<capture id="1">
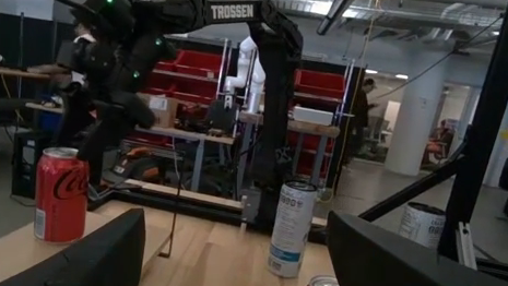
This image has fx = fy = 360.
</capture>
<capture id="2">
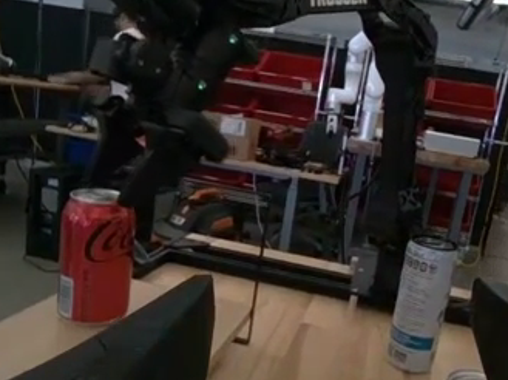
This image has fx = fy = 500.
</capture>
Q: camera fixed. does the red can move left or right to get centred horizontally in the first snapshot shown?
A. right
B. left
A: A. right
